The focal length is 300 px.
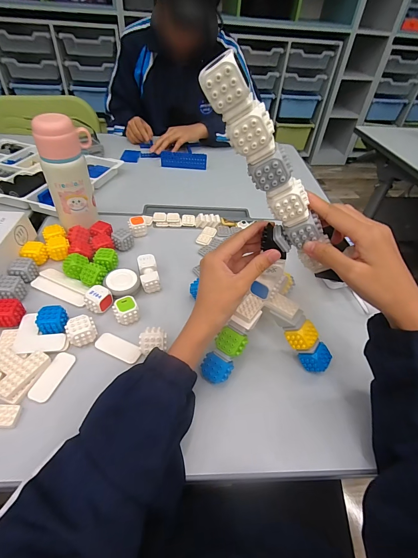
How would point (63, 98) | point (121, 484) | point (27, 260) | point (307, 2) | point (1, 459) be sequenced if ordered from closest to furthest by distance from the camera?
point (121, 484) → point (1, 459) → point (27, 260) → point (63, 98) → point (307, 2)

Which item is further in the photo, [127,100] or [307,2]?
[307,2]

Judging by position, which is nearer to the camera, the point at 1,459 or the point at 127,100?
the point at 1,459

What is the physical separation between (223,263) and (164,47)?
3.102 ft

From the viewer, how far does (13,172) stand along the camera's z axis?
0.722 m

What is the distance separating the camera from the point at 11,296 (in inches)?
17.67

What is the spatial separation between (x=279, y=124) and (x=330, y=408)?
7.582ft

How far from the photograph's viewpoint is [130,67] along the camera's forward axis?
3.297 feet

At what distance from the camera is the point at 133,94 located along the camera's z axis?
1055 millimetres

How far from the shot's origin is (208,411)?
14.58 inches

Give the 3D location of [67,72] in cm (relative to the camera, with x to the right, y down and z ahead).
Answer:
(-87.4, -127.1, 182.9)

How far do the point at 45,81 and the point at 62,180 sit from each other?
74.02 inches

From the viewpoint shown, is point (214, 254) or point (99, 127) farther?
point (99, 127)

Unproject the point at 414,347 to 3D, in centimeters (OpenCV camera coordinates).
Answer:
(19.2, 6.4, 27.8)

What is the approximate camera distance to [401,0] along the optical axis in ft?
5.886

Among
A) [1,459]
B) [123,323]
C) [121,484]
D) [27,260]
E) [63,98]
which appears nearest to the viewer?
[121,484]

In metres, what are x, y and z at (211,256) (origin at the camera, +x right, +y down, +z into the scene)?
(0.003, -0.026, 0.339)

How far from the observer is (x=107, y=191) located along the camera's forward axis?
739 millimetres

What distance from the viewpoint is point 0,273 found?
466 mm

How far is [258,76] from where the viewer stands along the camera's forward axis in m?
1.971

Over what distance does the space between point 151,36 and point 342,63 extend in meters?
1.661

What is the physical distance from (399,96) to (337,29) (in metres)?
0.727

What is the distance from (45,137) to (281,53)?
202.9cm
